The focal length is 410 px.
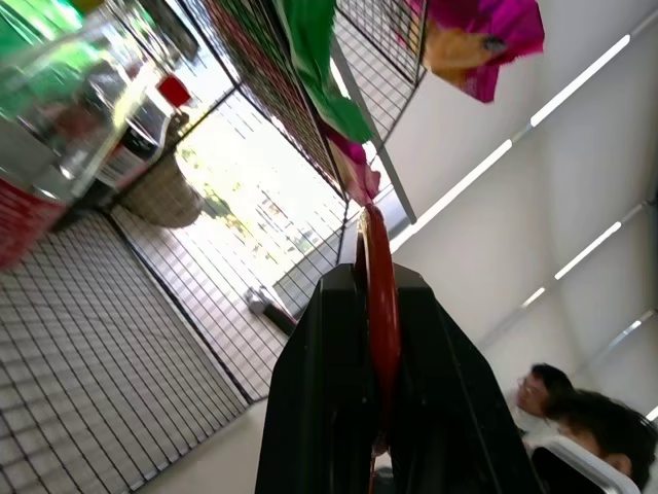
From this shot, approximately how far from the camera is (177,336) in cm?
37.9

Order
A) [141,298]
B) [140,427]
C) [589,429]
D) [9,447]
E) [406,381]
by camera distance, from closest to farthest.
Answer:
[406,381]
[9,447]
[140,427]
[141,298]
[589,429]

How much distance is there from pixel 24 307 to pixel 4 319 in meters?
0.019

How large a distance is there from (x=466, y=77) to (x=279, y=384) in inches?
13.03

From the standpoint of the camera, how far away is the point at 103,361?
26.8cm

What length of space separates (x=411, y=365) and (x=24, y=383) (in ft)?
0.750

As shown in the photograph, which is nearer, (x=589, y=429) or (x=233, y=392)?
(x=233, y=392)

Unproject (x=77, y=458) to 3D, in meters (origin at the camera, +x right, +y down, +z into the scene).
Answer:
(-0.127, 0.105, 0.200)

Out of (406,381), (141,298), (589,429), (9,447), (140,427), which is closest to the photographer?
(406,381)

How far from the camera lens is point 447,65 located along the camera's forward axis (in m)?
0.319

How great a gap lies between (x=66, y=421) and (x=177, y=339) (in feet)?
0.544

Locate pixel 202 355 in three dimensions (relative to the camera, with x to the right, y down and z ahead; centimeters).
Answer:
(-12.4, 10.4, 39.1)

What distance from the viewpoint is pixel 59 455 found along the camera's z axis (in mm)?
193

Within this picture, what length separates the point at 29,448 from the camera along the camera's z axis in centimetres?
18.4

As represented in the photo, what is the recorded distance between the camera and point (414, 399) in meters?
0.059

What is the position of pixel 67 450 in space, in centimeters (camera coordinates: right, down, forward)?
(-13.1, 10.1, 19.9)

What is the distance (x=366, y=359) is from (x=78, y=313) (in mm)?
288

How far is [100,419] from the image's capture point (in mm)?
229

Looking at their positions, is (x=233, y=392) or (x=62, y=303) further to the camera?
(x=233, y=392)

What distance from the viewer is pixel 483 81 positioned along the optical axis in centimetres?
32.9

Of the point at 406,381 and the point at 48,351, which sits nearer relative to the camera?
the point at 406,381

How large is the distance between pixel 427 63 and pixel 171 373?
327 mm

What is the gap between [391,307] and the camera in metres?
0.067
